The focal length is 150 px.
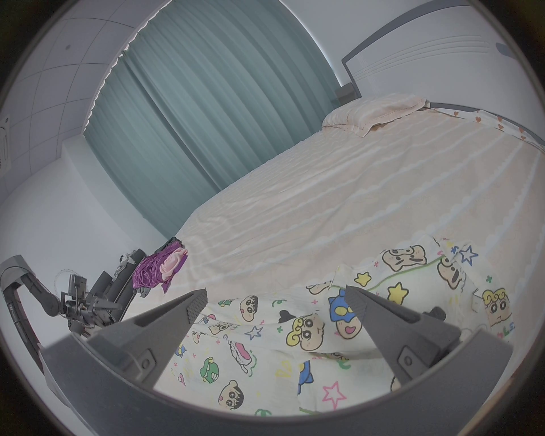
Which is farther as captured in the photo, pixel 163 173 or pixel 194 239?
pixel 163 173

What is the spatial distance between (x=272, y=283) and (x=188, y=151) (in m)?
1.810

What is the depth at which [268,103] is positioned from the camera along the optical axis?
121.8cm

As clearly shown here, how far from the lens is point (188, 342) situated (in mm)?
211

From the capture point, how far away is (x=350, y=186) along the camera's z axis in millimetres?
324

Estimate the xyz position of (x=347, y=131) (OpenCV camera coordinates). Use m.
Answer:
(0.391, -0.452, 0.644)

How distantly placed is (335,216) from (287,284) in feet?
0.532

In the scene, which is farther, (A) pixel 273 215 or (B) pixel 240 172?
(B) pixel 240 172

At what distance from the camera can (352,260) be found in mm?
195

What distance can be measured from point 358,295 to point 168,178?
2.200 meters

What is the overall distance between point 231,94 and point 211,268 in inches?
62.39

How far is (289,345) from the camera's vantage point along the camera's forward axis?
134mm

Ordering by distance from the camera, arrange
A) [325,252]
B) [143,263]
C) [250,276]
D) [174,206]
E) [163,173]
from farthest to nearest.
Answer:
[174,206] → [163,173] → [143,263] → [250,276] → [325,252]

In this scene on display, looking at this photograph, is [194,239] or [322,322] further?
[194,239]

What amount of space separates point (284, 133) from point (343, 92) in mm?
707

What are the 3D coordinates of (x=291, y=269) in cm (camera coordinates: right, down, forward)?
(3.5, 8.9, 24.8)

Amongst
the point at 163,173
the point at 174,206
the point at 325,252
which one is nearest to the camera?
the point at 325,252

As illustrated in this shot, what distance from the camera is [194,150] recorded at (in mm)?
1479

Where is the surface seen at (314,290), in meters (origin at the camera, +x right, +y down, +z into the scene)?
(0.061, 0.104, 0.194)

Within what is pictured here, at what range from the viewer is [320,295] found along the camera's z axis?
0.183m

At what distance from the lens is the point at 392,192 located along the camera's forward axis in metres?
0.235

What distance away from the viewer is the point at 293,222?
0.355 metres

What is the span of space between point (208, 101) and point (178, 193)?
122.2 cm
